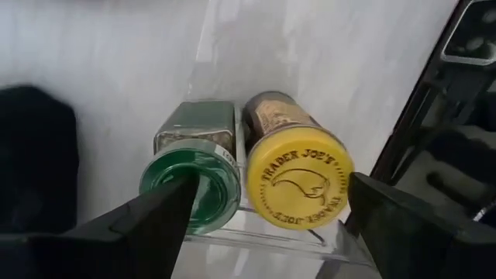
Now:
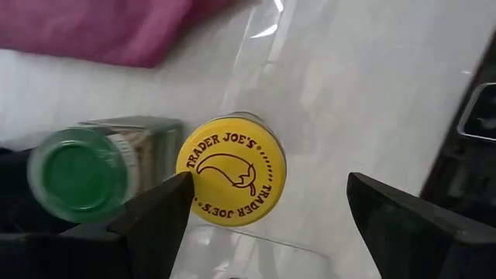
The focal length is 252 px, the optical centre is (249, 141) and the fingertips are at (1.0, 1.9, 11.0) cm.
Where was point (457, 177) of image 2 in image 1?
[434, 105]
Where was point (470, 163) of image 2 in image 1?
[448, 88]
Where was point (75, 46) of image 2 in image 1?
out of view
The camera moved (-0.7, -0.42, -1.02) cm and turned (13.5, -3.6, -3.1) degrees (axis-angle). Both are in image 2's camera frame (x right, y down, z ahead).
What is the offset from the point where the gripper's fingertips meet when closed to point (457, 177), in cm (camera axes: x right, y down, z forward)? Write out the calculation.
In image 1: (434, 105)
Lens distortion: small
Without the rotation = (434, 105) rotated by (-13.5, 3.6, 3.1) degrees = (459, 175)
Parallax in x = 459 - 457 = 2 px, too small to triangulate
Depth by eye ≈ 20.4 cm
Right of the camera ≈ 17.1 cm
Down from the camera ≈ 3.0 cm
Offset = (right, down, depth) - fingertips = (17.1, 3.0, 20.4) - (1.0, 1.9, 11.0) = (16.1, 1.1, 9.4) cm
Is that point where the fingertips would close? no
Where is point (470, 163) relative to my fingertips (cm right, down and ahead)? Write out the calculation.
In image 1: (448, 88)
Lens distortion: small
Without the rotation = (448, 88) rotated by (-13.5, 3.6, 3.1) degrees = (472, 159)
Parallax in y = 159 - 163 = -4 px, too small to triangulate
Depth by eye ≈ 19.2 cm
Right of the camera ≈ 17.0 cm
Down from the camera ≈ 1.7 cm
Offset = (right, down, depth) - fingertips = (17.0, 1.7, 19.2) - (1.0, 1.9, 11.0) = (16.0, -0.2, 8.2) cm
Is that point where the fingertips would close? no
